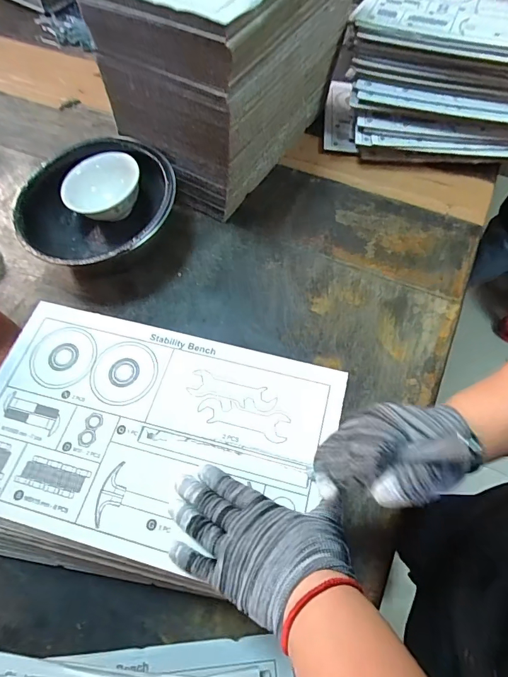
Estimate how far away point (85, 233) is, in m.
0.604
